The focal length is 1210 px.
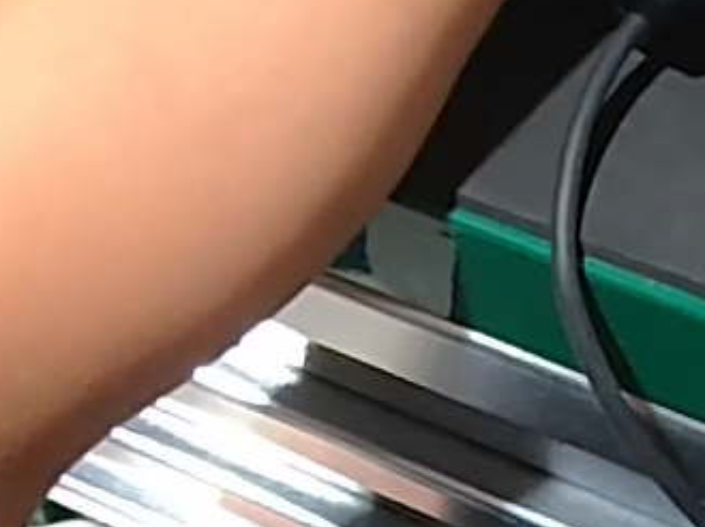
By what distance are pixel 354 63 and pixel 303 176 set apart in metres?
0.021

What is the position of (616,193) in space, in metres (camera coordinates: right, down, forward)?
(0.053, -0.014, 0.241)

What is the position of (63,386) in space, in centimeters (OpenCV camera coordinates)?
(-4.8, 2.0, 20.8)

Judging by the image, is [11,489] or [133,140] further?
[11,489]

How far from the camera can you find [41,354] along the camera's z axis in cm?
20.1

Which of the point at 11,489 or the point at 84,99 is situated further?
the point at 11,489

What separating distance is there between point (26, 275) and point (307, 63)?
0.057 m

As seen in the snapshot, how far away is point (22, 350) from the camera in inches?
7.84

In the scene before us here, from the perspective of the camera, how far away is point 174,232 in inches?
7.85

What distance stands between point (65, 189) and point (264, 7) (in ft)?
0.144

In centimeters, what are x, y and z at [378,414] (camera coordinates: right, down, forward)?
(0.8, 4.8, 39.3)

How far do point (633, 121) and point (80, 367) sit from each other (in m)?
0.123

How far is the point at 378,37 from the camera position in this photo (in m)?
0.207

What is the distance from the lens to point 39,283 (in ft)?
0.639

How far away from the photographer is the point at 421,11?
21.1cm

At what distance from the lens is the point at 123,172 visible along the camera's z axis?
19.5 centimetres

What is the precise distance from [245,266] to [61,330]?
3.2 cm

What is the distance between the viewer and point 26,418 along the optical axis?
20.9cm

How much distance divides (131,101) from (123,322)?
0.036m

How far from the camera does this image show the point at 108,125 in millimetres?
194
